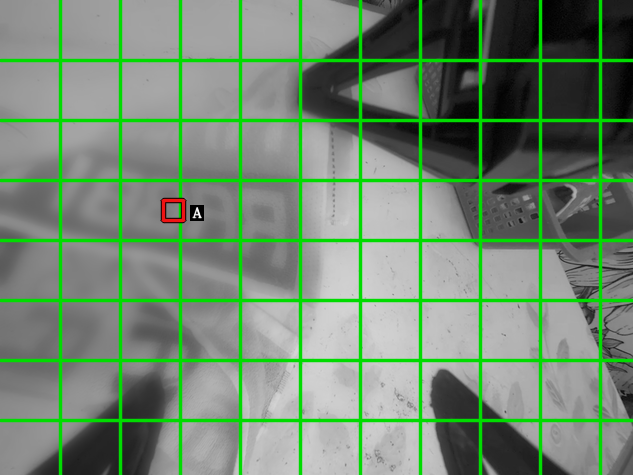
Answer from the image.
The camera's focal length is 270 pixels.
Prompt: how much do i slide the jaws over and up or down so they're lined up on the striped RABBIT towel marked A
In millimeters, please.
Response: 84 mm to the left; 17 mm up

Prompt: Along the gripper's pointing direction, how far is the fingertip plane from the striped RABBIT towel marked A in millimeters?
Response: 112 mm

